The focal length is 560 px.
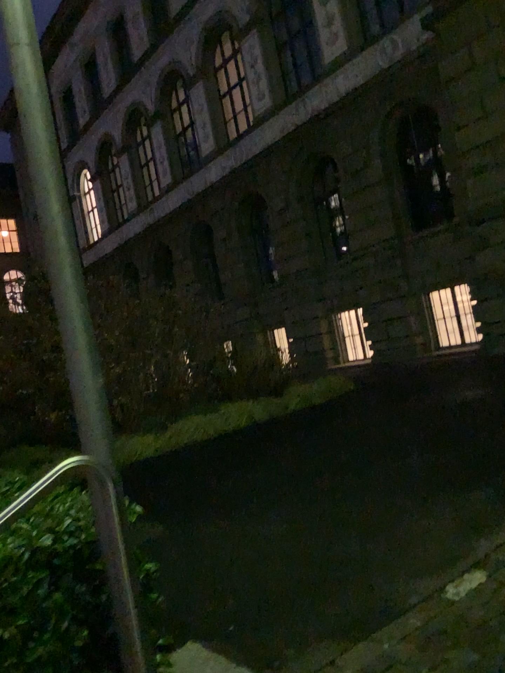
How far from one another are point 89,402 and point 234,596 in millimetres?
1432

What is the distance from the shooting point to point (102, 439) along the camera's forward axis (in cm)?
178

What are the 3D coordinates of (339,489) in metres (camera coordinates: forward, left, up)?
(4.33, -0.68, -1.24)

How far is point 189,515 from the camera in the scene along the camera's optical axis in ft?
14.9

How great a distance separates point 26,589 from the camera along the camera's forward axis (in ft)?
6.79

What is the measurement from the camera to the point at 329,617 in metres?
2.34

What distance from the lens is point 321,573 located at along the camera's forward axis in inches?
111

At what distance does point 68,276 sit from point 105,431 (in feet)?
1.82

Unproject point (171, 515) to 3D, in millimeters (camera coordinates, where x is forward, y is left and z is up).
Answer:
(4668, 669, -1552)

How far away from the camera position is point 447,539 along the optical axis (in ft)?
9.63

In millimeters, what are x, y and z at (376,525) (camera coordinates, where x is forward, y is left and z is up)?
(3359, -749, -1180)

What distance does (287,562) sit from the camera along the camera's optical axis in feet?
10.1

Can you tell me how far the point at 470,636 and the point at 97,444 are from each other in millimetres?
1491

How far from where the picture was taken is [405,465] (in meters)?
4.56

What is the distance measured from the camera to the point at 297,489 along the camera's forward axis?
4.62 metres
